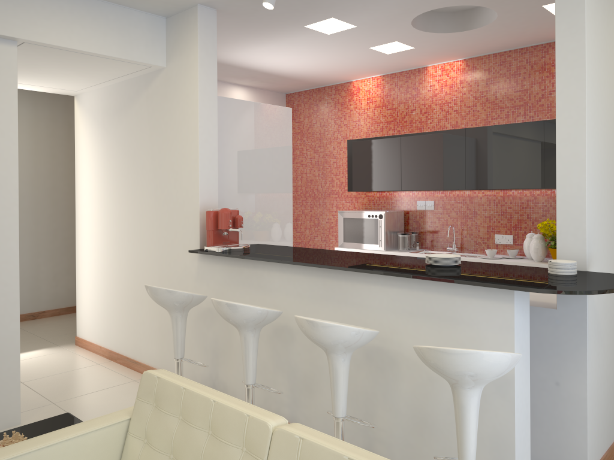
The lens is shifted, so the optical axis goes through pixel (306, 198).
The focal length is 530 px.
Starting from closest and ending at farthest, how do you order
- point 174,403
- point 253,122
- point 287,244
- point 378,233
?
point 174,403 → point 253,122 → point 287,244 → point 378,233

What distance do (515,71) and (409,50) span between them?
115 cm

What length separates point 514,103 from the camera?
5.66 meters

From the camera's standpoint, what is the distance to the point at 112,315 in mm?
5312

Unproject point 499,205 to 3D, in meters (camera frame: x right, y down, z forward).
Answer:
(2.10, 0.08, 5.77)

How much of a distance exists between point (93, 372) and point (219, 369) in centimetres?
158

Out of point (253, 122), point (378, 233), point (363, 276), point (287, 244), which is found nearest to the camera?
point (363, 276)

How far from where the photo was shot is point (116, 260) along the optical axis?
207 inches

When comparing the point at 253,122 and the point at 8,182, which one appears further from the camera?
the point at 253,122

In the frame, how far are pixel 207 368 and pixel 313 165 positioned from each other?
3983 millimetres

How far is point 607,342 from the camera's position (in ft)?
10.4

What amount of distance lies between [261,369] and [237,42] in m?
3.24

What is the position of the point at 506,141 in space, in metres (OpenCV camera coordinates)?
(2.01, -0.58, 5.36)

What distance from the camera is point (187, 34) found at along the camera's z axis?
172 inches

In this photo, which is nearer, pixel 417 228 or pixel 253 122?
pixel 253 122

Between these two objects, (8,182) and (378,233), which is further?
(378,233)

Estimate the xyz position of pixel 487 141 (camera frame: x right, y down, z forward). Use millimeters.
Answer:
(1866, -598, 5497)

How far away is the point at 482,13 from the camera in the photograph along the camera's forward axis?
4.92 meters

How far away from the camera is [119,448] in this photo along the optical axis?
211 centimetres

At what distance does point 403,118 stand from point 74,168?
15.2 ft

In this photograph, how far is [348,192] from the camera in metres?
7.21

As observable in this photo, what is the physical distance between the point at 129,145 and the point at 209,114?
1.14 meters

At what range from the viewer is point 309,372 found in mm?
3467
